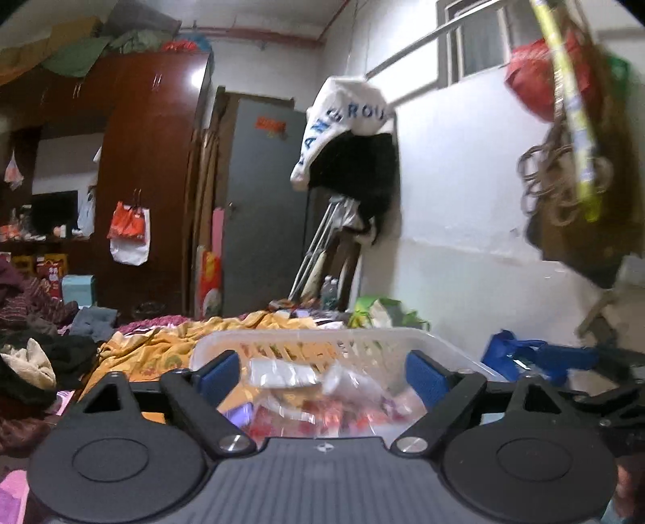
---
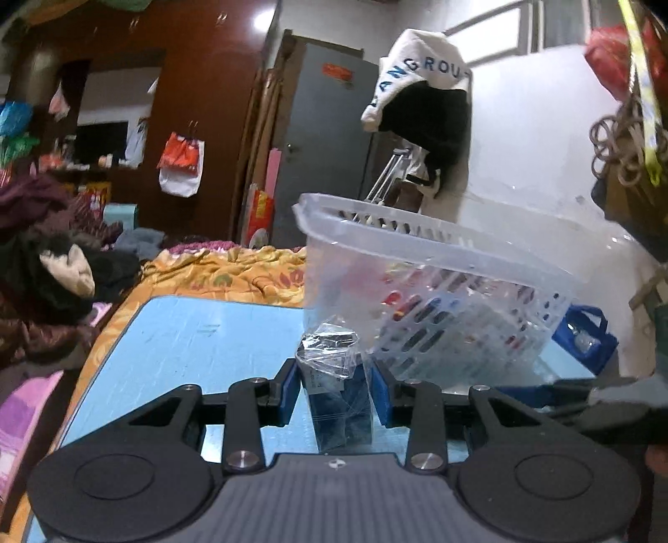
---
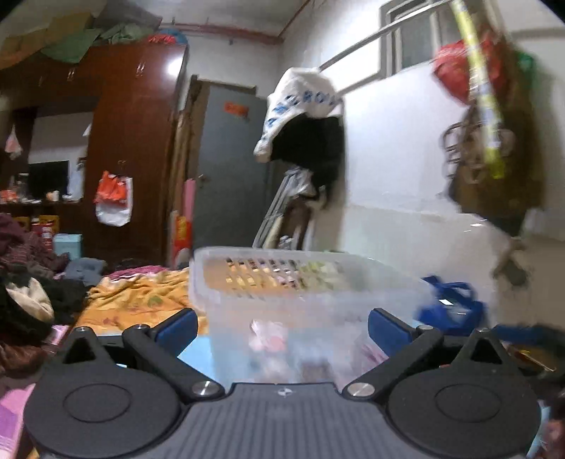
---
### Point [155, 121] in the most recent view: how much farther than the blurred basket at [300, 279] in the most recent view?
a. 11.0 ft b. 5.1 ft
b. 5.1 ft

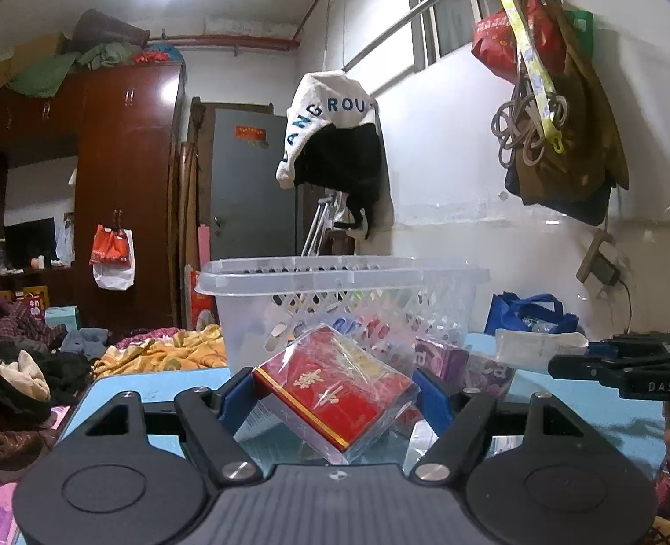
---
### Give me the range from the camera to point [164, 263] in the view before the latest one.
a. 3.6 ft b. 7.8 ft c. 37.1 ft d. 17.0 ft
b. 7.8 ft

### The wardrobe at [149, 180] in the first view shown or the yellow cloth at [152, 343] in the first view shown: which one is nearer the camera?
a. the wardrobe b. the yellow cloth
b. the yellow cloth

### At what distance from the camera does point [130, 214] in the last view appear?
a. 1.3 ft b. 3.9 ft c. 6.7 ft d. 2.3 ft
c. 6.7 ft

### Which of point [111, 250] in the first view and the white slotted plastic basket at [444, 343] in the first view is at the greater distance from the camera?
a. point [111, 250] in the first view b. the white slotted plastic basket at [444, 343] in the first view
a. point [111, 250] in the first view

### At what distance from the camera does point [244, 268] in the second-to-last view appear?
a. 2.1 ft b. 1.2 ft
b. 1.2 ft

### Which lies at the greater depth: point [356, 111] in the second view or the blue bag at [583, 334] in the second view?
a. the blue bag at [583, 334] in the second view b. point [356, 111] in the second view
b. point [356, 111] in the second view

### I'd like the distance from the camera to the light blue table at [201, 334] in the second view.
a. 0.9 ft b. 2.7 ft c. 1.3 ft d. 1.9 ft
a. 0.9 ft

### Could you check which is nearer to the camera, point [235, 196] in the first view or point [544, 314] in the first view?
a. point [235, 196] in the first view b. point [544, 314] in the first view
b. point [544, 314] in the first view

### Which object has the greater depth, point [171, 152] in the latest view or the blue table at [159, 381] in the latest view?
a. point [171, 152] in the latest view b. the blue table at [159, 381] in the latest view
a. point [171, 152] in the latest view

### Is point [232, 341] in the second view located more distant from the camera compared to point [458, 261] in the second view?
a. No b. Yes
b. Yes

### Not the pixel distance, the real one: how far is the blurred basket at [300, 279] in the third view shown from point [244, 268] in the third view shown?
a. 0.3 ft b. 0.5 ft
a. 0.3 ft

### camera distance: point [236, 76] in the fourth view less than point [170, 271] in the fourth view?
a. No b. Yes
a. No

